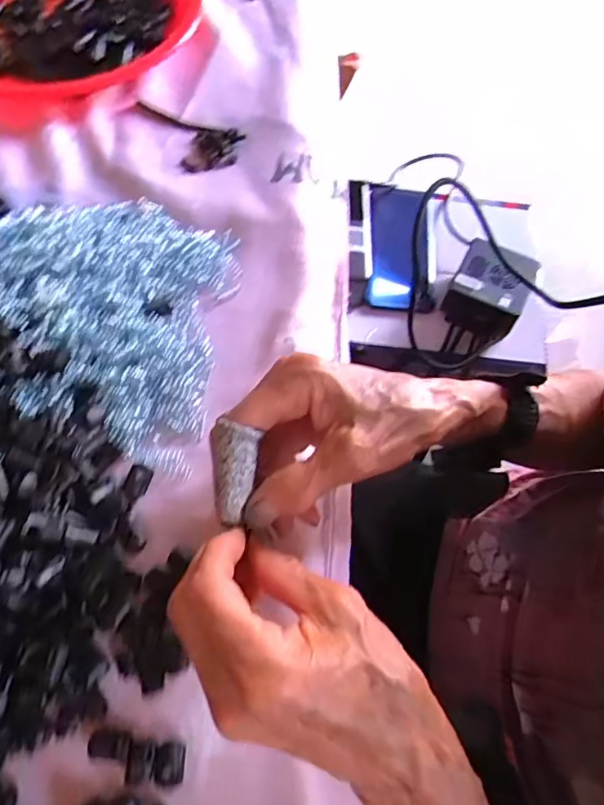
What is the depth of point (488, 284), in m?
0.509
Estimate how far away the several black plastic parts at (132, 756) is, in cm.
25.9
